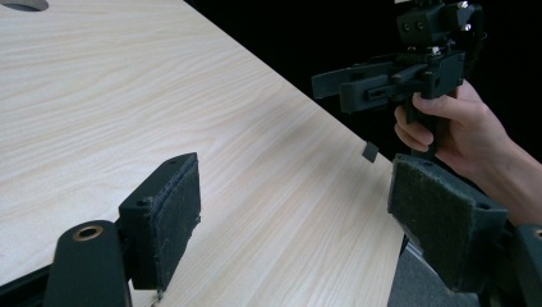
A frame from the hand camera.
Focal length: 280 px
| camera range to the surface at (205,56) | 408 mm |
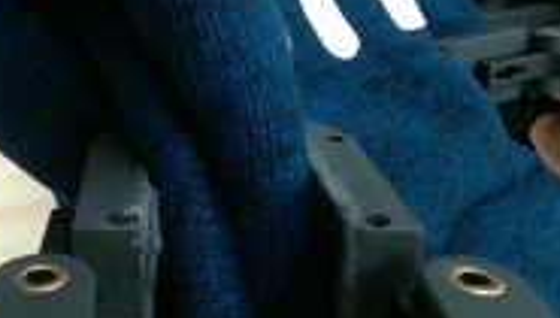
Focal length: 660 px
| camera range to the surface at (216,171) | 87 mm |
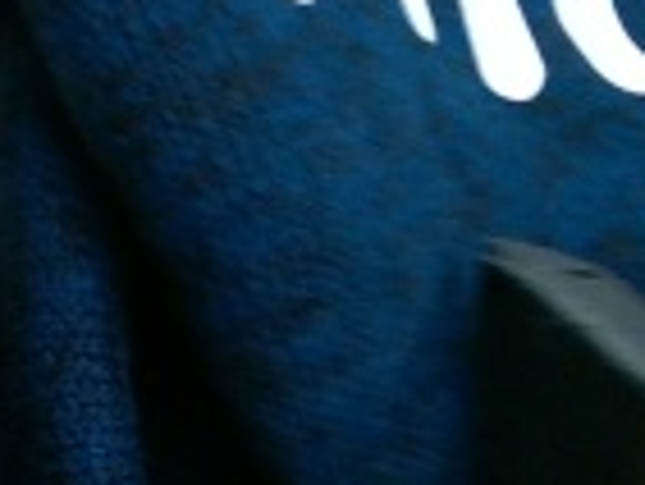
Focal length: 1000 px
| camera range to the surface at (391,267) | 85 mm |
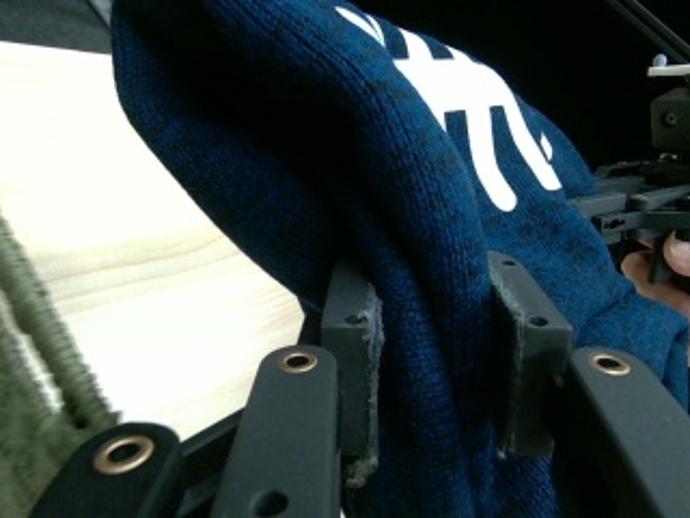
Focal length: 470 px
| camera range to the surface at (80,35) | 1655 mm |
